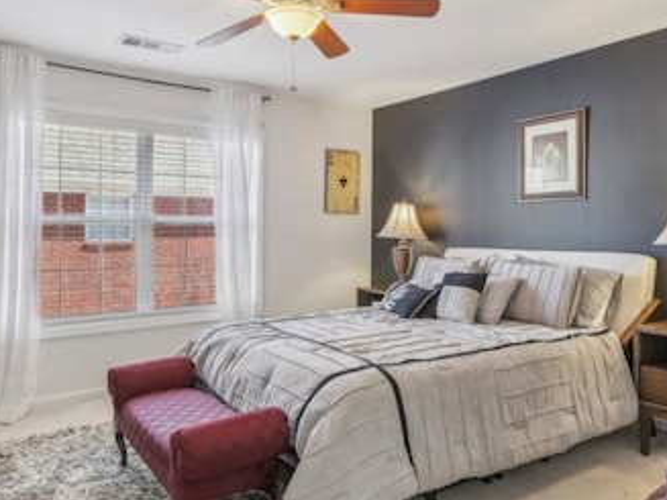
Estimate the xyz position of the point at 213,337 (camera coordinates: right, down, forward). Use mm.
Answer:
(-664, 476, 2976)

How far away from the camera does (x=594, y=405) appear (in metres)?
2.91

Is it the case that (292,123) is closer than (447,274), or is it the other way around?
(447,274)

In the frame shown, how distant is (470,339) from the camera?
2.92 metres

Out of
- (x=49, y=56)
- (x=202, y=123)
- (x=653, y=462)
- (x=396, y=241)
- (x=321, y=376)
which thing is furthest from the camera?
(x=396, y=241)

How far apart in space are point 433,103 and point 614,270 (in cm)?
212

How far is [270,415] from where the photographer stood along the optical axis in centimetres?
214

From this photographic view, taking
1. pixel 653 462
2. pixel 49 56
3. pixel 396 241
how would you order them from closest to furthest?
pixel 653 462 < pixel 49 56 < pixel 396 241

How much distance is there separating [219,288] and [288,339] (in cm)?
175

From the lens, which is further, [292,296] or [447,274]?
[292,296]

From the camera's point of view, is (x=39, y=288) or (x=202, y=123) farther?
(x=202, y=123)

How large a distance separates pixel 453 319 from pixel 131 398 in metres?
1.96

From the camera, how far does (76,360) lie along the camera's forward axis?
3.86 metres

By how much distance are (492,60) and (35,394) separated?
12.9 feet

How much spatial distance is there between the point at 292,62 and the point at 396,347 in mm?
2225

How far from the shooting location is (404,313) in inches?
143

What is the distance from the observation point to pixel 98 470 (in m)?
2.75

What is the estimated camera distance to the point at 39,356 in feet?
12.1

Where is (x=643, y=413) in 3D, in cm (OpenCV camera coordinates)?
(169, 89, 308)

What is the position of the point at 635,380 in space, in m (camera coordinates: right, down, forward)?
(1.67, 0.72, 3.12)

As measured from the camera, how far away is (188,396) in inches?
102

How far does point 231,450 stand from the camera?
2.00 meters

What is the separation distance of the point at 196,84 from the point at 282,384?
9.26 ft
